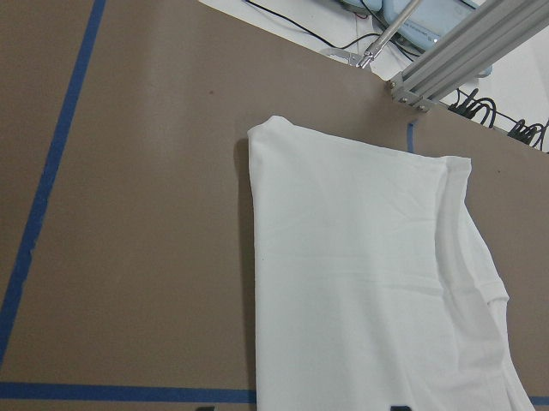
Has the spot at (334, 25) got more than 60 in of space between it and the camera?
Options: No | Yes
No
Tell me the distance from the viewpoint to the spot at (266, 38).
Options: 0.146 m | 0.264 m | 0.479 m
0.479 m
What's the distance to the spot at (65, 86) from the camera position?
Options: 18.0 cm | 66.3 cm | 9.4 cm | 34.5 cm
34.5 cm
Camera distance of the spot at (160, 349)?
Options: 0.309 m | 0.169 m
0.309 m
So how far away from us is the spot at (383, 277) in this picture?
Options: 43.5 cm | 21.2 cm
43.5 cm
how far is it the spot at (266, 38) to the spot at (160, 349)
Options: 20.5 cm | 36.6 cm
36.6 cm
